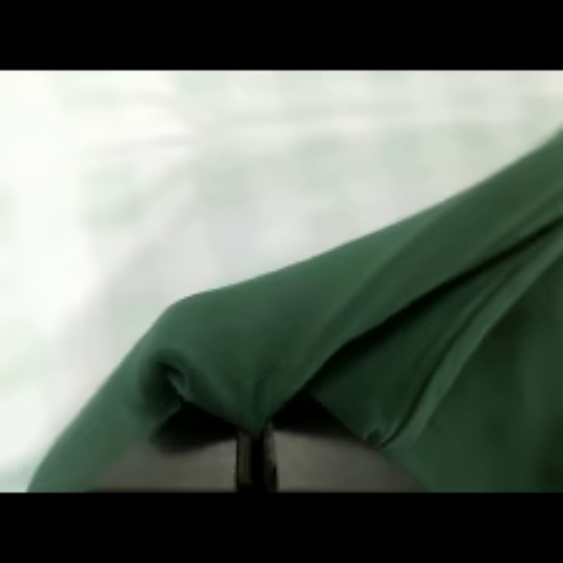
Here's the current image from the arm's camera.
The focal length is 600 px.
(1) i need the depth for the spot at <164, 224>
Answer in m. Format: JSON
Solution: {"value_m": 0.380}
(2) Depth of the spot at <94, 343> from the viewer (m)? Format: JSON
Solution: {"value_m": 0.358}
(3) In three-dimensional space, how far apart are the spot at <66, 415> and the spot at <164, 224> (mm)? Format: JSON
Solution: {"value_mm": 129}
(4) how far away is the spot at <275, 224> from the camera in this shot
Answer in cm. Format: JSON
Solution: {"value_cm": 40.9}
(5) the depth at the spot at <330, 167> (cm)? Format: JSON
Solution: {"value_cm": 42.8}
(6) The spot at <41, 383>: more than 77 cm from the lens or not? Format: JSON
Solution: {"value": false}
